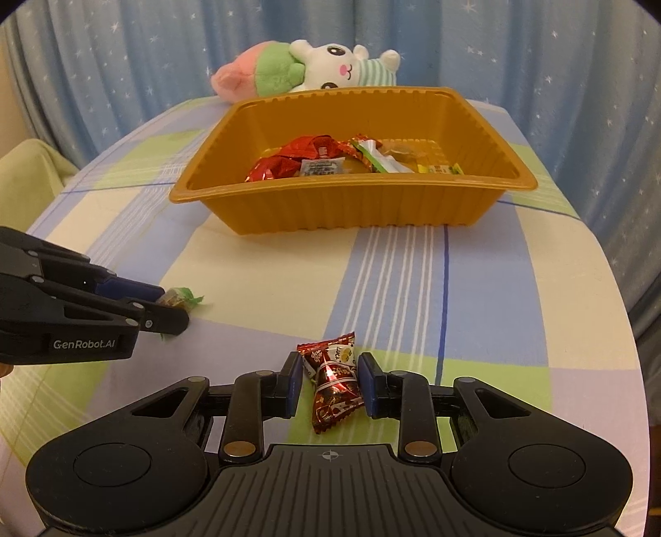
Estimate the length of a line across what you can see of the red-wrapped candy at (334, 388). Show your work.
True size ≈ 3.9 cm
Edge pixels: (325, 340), (341, 419)
Apparent size = √((341 − 325)² + (419 − 340)²) = 81 px
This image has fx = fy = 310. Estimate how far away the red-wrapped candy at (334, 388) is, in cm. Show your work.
Distance = focal length × true size ÷ apparent size = 310 × 3.9 ÷ 81 = 14.9 cm
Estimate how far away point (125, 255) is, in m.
0.26
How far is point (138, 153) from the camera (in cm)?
44.0
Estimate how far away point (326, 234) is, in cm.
25.2
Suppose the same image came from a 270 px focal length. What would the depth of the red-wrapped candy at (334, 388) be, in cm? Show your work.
Distance = focal length × true size ÷ apparent size = 270 × 3.9 ÷ 81 = 13.0 cm
